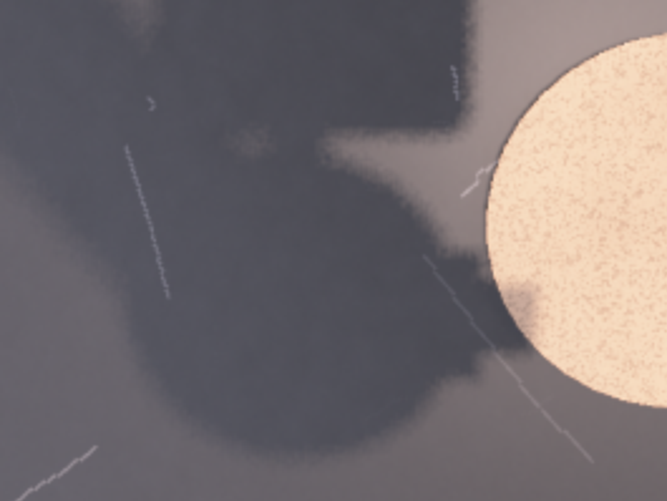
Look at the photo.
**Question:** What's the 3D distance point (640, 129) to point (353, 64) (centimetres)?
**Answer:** 6.8 cm

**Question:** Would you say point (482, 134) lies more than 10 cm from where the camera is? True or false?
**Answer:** True

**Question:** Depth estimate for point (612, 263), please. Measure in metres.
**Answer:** 0.199 m

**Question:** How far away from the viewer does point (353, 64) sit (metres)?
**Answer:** 0.203 m

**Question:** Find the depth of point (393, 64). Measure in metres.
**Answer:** 0.201 m

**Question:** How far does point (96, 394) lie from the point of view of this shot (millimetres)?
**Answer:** 232 mm

